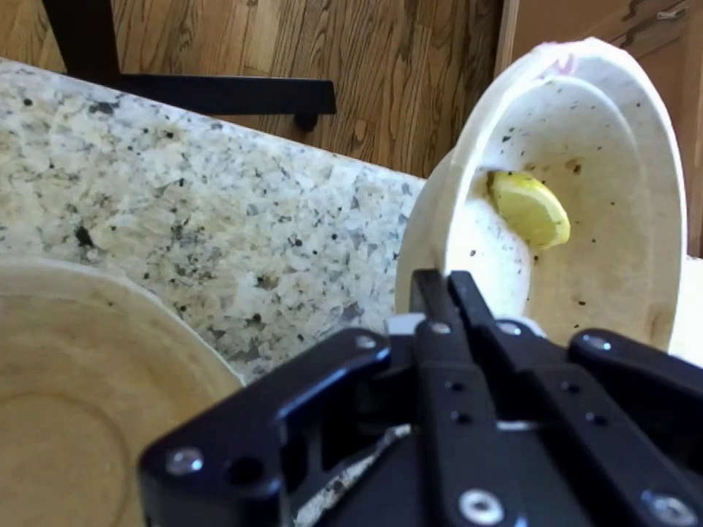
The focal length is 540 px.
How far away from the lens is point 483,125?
0.562 ft

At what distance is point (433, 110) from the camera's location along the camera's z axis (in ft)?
4.644

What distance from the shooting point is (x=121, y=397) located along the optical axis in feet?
0.882

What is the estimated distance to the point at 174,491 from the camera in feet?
0.257

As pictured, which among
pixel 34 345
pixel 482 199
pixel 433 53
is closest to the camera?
pixel 482 199

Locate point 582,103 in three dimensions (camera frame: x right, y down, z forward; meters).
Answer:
(0.093, -0.064, 0.216)

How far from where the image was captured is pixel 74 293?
0.255 meters

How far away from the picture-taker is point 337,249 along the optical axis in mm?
316

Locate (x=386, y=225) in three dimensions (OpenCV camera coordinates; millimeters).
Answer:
(21, -24, 329)

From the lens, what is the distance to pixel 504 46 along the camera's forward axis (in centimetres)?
144.0

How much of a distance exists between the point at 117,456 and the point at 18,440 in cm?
4.5

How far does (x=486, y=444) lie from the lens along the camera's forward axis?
8.0 cm

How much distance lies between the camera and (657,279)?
24.5 centimetres

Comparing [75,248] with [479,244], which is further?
[75,248]

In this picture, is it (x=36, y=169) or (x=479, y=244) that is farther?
(x=36, y=169)

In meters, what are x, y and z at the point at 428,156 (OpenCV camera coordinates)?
(0.201, -0.280, 1.400)

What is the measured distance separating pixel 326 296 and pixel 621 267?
15.4 cm

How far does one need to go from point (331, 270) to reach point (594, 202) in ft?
0.472

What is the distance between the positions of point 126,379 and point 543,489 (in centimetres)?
23.5

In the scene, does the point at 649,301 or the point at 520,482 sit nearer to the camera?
the point at 520,482

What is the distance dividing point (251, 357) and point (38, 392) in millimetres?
103

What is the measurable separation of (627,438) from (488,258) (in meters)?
0.161

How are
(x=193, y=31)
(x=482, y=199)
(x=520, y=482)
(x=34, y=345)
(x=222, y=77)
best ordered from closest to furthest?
(x=520, y=482) < (x=482, y=199) < (x=34, y=345) < (x=222, y=77) < (x=193, y=31)
